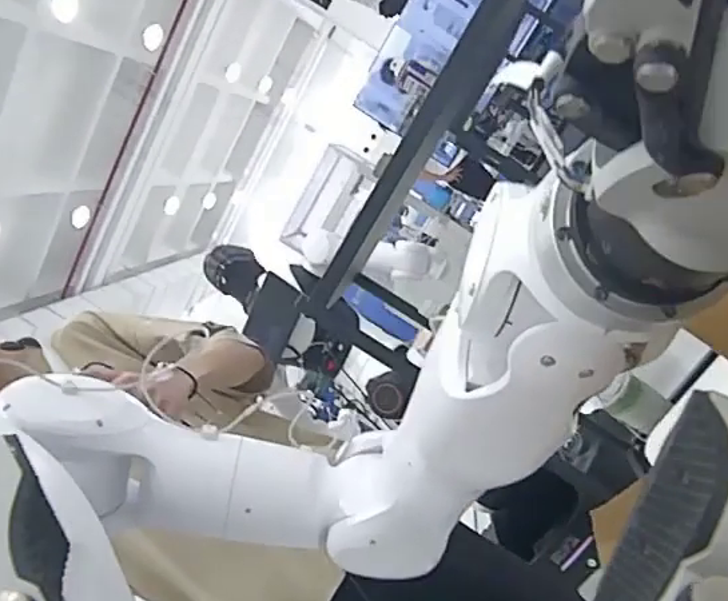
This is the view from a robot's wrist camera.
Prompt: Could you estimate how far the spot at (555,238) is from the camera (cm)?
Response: 27.2 centimeters from the camera.

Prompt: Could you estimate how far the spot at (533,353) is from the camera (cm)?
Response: 31.7 centimeters from the camera.

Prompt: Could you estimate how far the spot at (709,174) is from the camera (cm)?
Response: 17.9 centimeters from the camera.

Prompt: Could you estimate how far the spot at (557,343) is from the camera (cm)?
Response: 30.5 centimeters from the camera.

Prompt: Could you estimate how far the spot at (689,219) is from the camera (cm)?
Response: 20.2 centimeters from the camera.

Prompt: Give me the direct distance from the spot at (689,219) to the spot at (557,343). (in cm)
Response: About 11.4 centimeters apart.

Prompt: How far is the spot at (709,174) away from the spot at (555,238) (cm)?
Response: My estimate is 9.6 centimeters.

